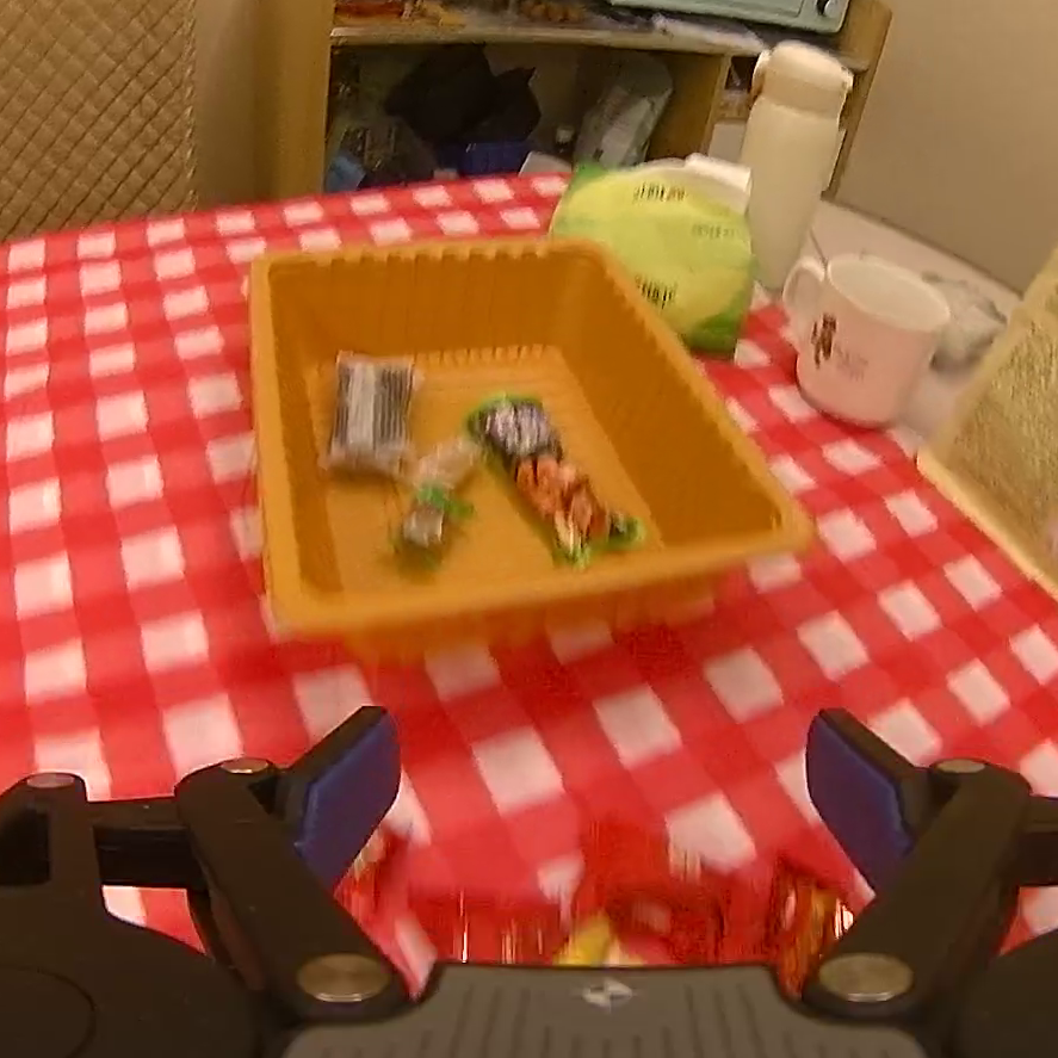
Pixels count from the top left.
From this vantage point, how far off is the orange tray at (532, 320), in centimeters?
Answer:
53.6cm
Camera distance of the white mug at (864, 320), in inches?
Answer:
19.8in
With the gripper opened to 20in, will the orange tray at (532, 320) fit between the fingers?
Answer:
Yes
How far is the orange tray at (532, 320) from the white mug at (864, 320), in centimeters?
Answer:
20.0cm
